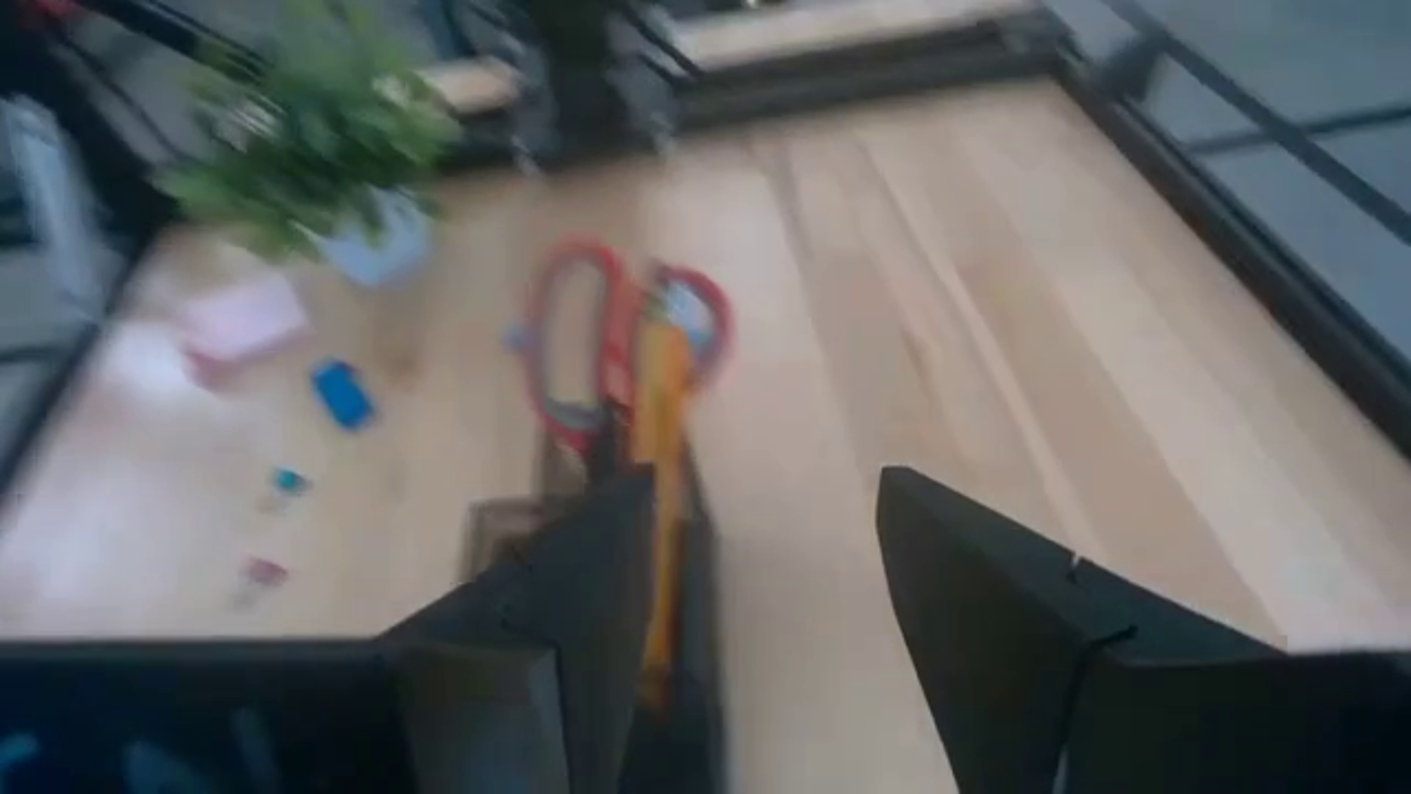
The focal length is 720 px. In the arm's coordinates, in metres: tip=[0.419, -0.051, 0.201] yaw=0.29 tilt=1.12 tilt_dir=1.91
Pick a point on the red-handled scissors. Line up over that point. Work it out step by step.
Red-handled scissors: at (677, 287)
Going straight down, the gripper lands: below the picture
Offset right in the picture ≈ -0.026 m
Offset up in the picture ≈ 0.134 m
Picture right, in the arm's axes = (cos(yaw), sin(yaw)) = (cos(0.29), sin(0.29)) = (0.958, 0.286)
Picture up, in the arm's axes = (-sin(yaw), cos(yaw)) = (-0.286, 0.958)
Move = offset right · picture right + offset up · picture up = -0.026 · (0.958, 0.286) + 0.134 · (-0.286, 0.958) = (-0.063, 0.121) m
New position = tip + move = (0.419, -0.051) + (-0.063, 0.121) = (0.356, 0.070) m
Distance to move = √((-0.063)² + 0.121²) = 0.136 m
Lined up already (within 0.02 m)? 0.136 ≥ 0.02, so no
